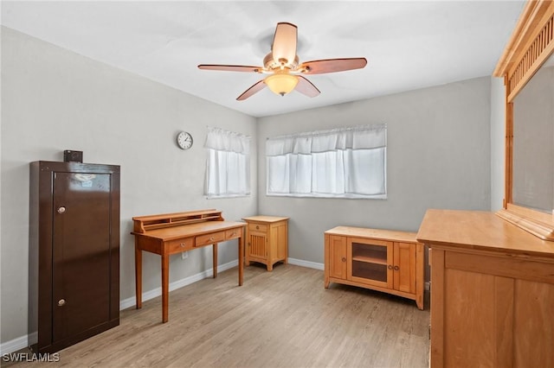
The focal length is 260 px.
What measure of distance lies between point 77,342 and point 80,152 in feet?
5.31

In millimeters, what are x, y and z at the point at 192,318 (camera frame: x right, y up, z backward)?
(-834, -1330, -2564)

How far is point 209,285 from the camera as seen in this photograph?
339 cm

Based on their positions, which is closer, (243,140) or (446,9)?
(446,9)

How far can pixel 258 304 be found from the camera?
2.85 m

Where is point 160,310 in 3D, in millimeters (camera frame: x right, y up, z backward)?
(-1229, -1339, -2740)

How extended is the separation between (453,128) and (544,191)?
222 cm

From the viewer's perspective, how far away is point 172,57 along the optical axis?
2484 millimetres

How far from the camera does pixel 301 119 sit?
13.9ft

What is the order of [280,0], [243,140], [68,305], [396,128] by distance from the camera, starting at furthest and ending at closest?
[243,140] > [396,128] > [68,305] > [280,0]

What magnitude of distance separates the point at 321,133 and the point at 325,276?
2.08 m

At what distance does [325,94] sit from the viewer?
3.48 meters

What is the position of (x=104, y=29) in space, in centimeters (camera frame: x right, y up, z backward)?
(-136, 122, -205)

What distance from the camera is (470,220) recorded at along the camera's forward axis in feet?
4.96

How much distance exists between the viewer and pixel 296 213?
4.27 metres

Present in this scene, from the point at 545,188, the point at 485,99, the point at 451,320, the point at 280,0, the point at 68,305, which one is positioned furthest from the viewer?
the point at 485,99

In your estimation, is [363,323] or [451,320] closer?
[451,320]

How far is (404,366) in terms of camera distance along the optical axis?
1.88 meters

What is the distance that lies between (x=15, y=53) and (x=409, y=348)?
12.9 ft

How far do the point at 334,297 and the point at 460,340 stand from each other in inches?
87.6

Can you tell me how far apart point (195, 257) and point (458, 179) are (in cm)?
346

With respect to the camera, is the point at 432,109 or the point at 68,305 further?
the point at 432,109

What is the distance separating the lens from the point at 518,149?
152 centimetres
